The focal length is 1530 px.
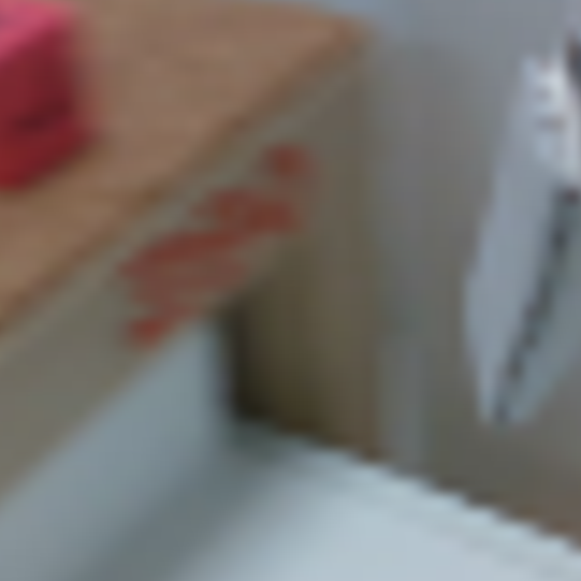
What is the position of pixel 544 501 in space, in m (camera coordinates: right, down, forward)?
(0.087, 0.073, 0.532)

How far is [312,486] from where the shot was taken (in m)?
0.437

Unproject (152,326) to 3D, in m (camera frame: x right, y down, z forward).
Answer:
(-0.033, 0.009, 0.368)

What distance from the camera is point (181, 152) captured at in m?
0.370

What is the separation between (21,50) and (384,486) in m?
0.168

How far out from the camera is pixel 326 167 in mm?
417

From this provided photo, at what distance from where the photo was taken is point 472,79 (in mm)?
462

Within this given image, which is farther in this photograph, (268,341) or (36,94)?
(268,341)

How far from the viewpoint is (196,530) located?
1.383 ft

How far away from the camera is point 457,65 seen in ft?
1.518

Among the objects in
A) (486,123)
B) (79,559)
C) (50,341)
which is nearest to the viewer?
(50,341)

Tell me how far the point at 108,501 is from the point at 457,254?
153 millimetres

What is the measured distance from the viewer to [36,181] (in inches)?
14.27

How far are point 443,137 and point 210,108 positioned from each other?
0.113 m

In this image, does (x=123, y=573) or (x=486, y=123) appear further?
(x=486, y=123)

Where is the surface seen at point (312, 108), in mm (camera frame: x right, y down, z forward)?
(6, -48, 404)

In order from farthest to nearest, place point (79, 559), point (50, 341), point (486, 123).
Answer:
point (486, 123)
point (79, 559)
point (50, 341)

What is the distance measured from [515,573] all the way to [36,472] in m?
0.130

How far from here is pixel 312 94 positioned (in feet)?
1.321

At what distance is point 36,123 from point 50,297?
48mm

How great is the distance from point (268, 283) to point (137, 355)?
80mm

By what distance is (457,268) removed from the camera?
500 millimetres

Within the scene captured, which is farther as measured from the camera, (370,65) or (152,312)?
(370,65)
